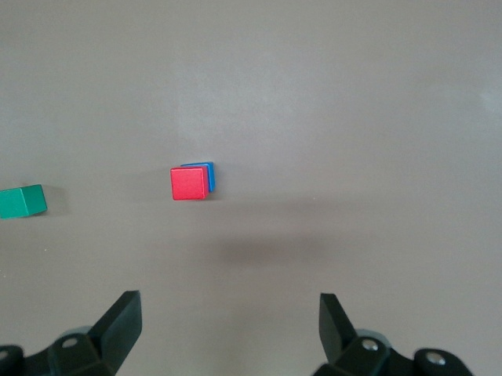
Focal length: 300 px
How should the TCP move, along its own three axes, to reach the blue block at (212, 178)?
Left 0.057 meters, then up 0.036 meters, then forward 0.371 meters
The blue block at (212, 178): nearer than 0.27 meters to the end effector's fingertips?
No
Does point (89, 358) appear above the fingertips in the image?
No
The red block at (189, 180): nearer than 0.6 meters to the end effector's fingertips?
Yes
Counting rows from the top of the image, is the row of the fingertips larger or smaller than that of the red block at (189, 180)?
Larger
